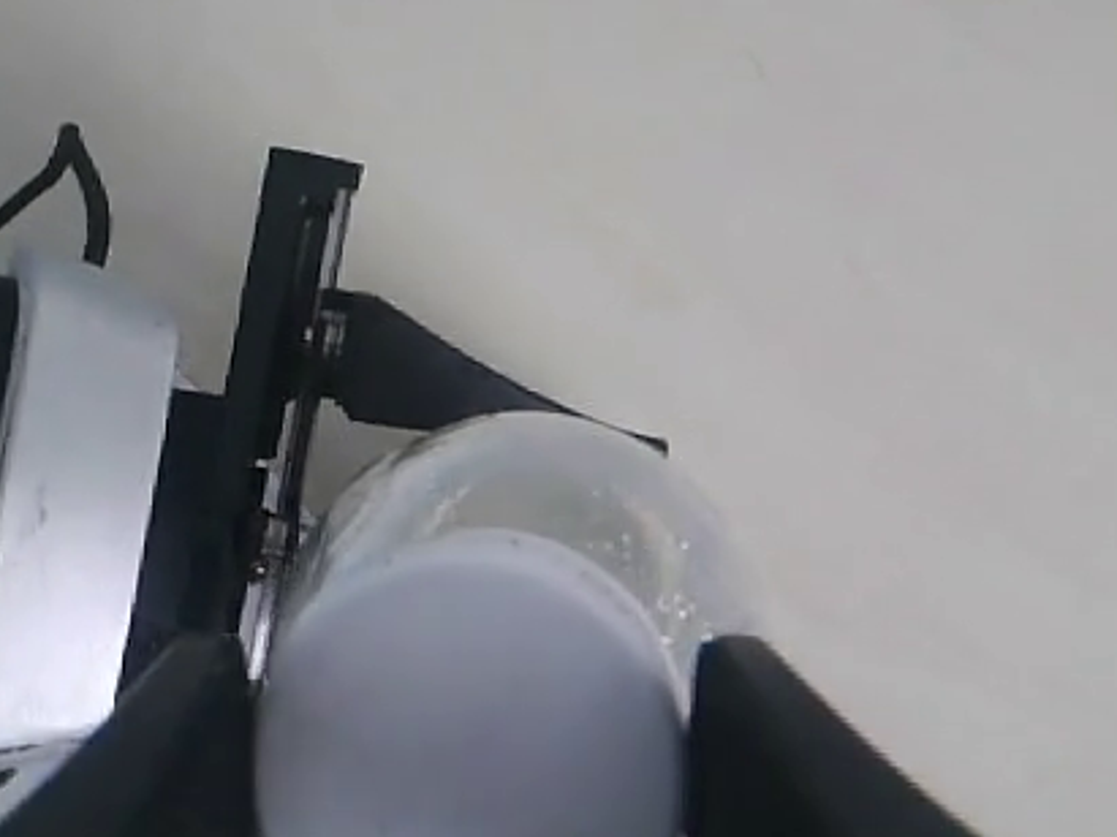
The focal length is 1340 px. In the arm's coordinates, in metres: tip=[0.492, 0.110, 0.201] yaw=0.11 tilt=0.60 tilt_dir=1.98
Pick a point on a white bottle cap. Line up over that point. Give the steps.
White bottle cap: at (468, 754)
Where the gripper would land: (616, 691)
Gap right in the picture ≈ 0.003 m
Gap up in the picture ≈ 0.001 m
Picture right, in the arm's axes = (cos(yaw), sin(yaw)) = (cos(0.11), sin(0.11)) = (0.994, 0.110)
Picture up, in the arm's axes = (-sin(yaw), cos(yaw)) = (-0.110, 0.994)
Move = gap right × picture right + gap up × picture up = 0.003 × (0.994, 0.110) + 0.001 × (-0.110, 0.994) = (0.003, 0.001) m
Goal = tip + move = (0.492, 0.110) + (0.003, 0.001) = (0.495, 0.111) m
Distance to move = √(0.003² + 0.001²) = 0.003 m
Lined up before moving (within 0.02 m)? 0.003 < 0.02, so yes
